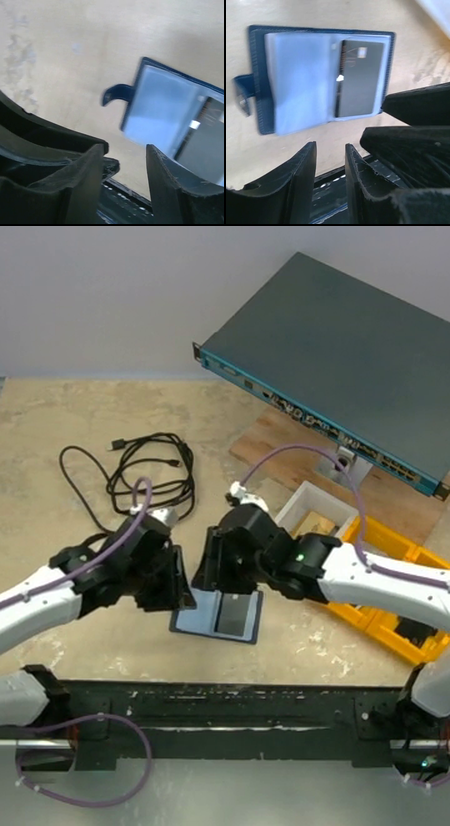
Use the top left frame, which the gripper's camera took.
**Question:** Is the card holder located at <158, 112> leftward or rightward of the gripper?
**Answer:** right

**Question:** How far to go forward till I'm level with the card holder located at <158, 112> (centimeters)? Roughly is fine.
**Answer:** 8 cm

